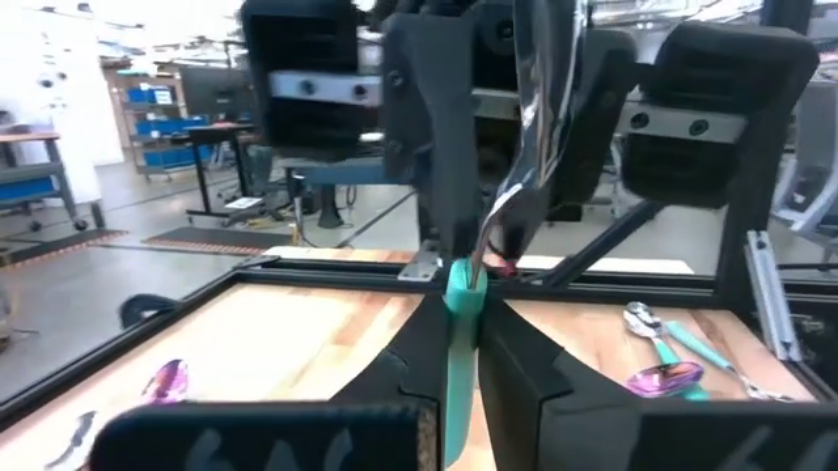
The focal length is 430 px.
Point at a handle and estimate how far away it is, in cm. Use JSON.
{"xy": [676, 329], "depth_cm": 49.8}
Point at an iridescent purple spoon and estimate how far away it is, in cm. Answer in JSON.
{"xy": [661, 380], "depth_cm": 40.8}
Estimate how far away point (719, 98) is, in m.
0.146
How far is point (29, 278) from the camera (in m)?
3.159
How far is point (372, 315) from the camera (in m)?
0.574
